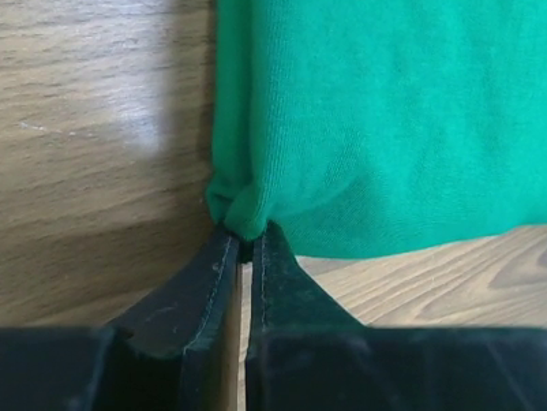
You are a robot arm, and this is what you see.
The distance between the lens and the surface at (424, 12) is 14 cm.
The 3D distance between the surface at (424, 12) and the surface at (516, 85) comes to 5 cm.
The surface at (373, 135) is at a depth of 14 cm.
